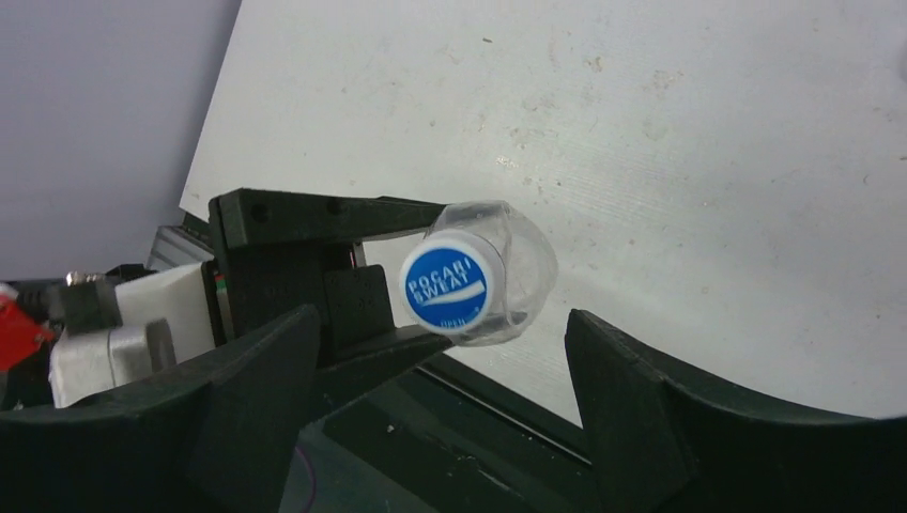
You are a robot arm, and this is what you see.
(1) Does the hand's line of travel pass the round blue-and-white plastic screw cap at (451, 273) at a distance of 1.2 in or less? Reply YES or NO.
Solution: YES
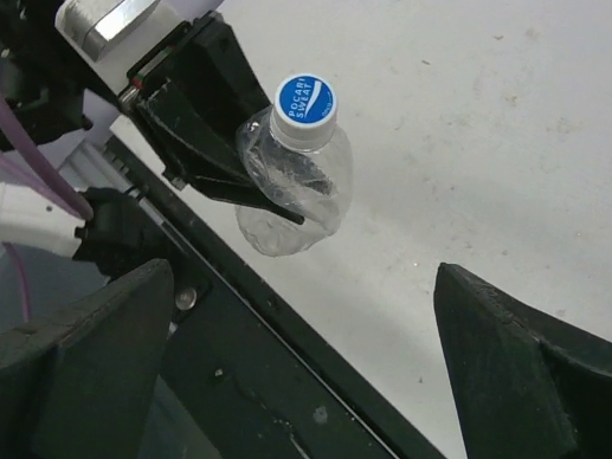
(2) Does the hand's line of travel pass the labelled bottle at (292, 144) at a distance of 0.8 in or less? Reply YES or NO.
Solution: NO
